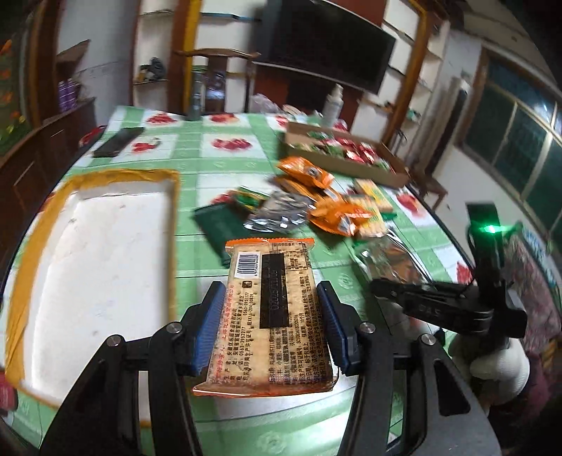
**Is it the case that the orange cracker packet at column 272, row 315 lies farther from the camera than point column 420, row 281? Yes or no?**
no

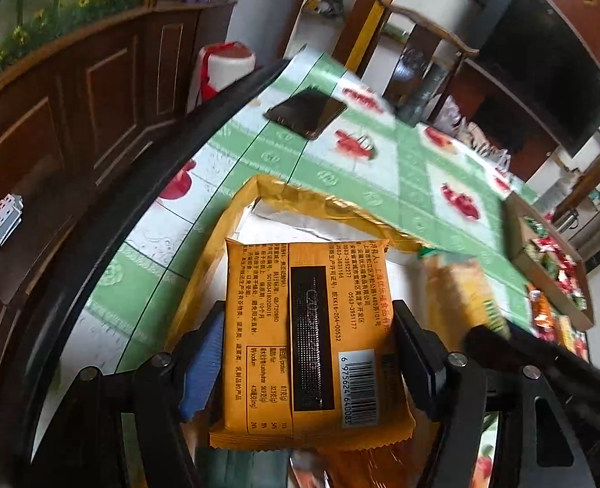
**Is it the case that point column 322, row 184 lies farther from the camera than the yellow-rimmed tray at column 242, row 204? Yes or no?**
yes

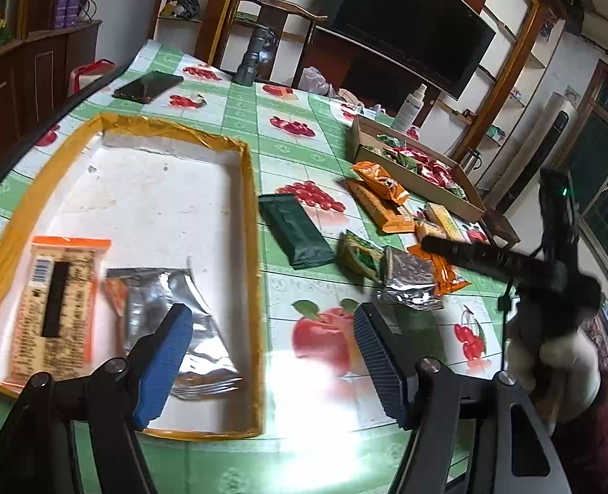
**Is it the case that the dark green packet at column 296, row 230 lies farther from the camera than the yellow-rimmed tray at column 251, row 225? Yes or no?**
yes

